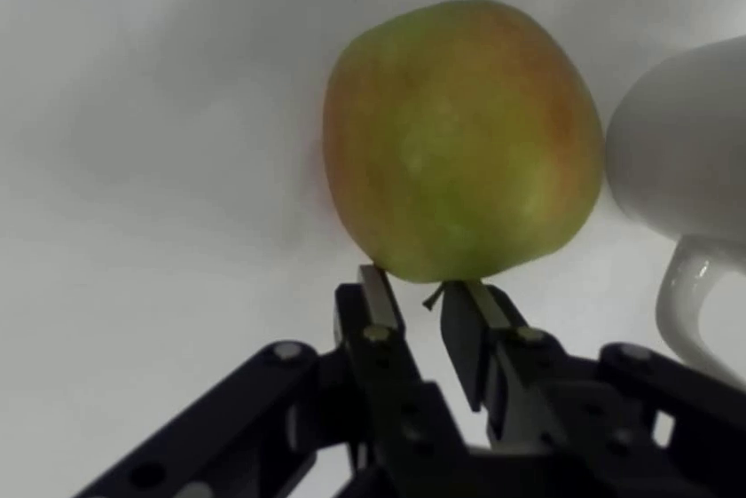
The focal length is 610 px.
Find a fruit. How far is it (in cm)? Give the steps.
Location: (462, 135)
Edges: (416, 10), (502, 270)
Size in pixels = √((502 - 416)² + (270 - 10)²) = 274 px
True size ≈ 6.8 cm
Depth = focal length · true size / size in pixels = 610 · 6.8 / 274 = 15.1 cm
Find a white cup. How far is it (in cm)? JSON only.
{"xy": [742, 124], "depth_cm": 14.8}
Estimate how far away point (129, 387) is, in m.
0.19
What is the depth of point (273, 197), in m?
0.19
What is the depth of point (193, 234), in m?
0.18
